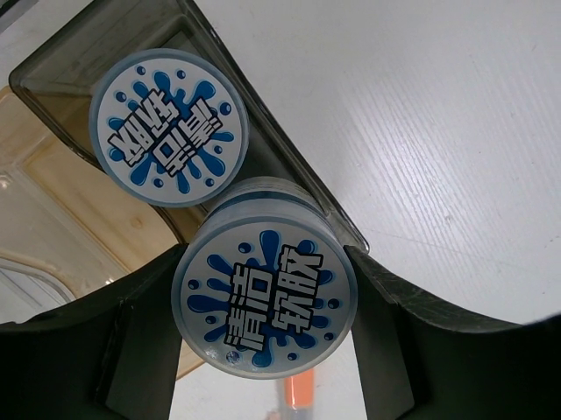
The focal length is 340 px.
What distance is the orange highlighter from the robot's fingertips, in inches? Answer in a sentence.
From the fingertips, the distance to the orange highlighter comes to 6.8 inches.
